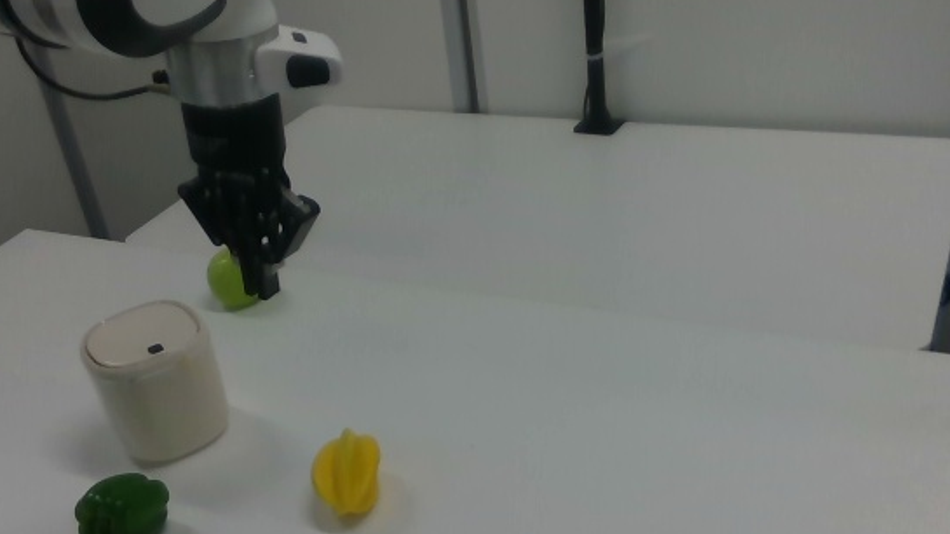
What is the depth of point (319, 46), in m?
0.795
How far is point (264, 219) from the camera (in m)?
0.851
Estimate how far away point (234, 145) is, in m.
0.799
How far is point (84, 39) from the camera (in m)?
0.678
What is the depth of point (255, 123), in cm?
79.7
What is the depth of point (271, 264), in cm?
88.2
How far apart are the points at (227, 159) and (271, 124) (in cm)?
4.3
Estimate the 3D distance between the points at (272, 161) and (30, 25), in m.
0.198
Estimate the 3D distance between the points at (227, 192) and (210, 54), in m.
0.129
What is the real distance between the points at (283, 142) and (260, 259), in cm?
10.0
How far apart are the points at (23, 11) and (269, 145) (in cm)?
19.7
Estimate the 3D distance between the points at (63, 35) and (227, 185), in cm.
19.2
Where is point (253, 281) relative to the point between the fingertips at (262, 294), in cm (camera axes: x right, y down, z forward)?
-0.6, -1.0, -0.6
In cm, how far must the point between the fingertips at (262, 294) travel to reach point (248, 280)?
1.9
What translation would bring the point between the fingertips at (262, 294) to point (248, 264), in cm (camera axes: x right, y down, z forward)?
-0.9, -2.4, -1.8
